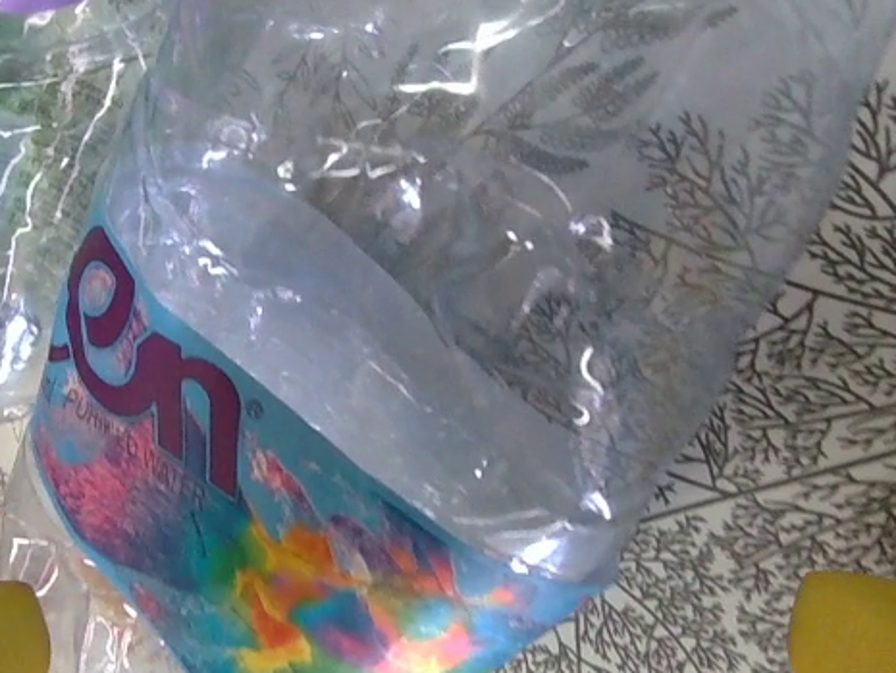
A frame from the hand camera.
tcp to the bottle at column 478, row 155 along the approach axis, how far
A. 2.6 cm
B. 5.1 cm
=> B. 5.1 cm
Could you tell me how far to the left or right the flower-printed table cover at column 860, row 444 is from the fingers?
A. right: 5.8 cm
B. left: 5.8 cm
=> A. right: 5.8 cm
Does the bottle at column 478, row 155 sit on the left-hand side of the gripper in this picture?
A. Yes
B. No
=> B. No
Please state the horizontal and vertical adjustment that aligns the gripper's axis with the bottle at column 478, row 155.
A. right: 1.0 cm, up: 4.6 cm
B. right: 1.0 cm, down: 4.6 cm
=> A. right: 1.0 cm, up: 4.6 cm
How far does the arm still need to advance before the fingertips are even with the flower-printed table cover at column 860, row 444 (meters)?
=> 0.013 m
